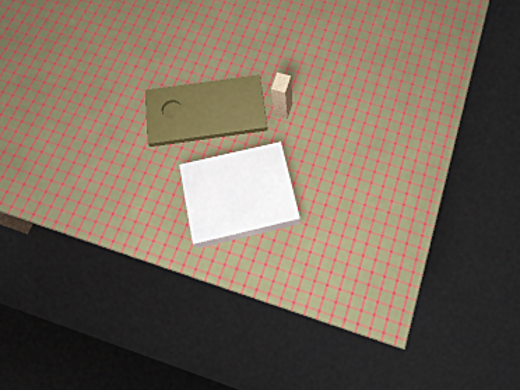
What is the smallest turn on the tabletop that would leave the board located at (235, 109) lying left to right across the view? 7°
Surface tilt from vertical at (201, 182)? 90°
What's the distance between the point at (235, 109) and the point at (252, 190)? 13.9 cm
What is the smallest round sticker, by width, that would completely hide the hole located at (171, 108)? 3.0 cm
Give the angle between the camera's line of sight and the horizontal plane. 72°
